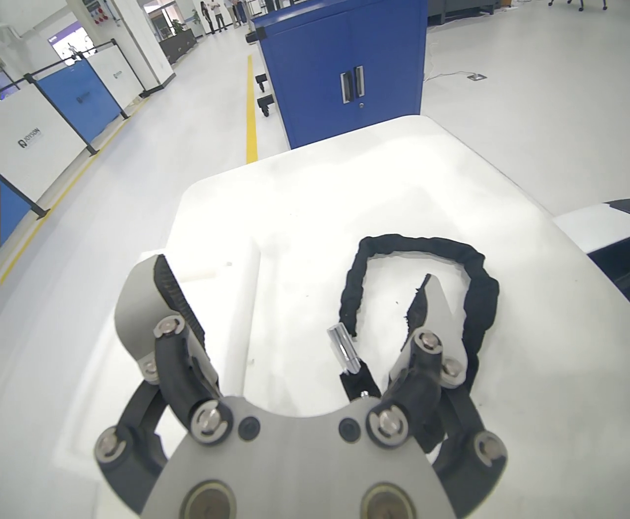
Depth-wise, which is further back, the surface at (103, 74) or the surface at (263, 331)?
Answer:
the surface at (103, 74)
I wonder if the surface at (462, 322) is further away from the camera than the surface at (70, 309). Return a boolean.
Answer:
false
What is the distance between the surface at (103, 74) and the surface at (59, 376), measured point to point? Round it.
Answer:
5.0 meters
Distance from the surface at (70, 309) to the surface at (263, 331)? Round it.
Answer:
1.7 meters
Measure the straight-line distance from the surface at (430, 69) to the surface at (462, 322). Round it.
Answer:
3.1 meters
Along the viewing direction, how far away is the surface at (59, 376)? Round it.
Answer:
1.1 meters
For this photo, is the surface at (122, 250) or the surface at (430, 69) closer to the camera?
Answer:
the surface at (122, 250)
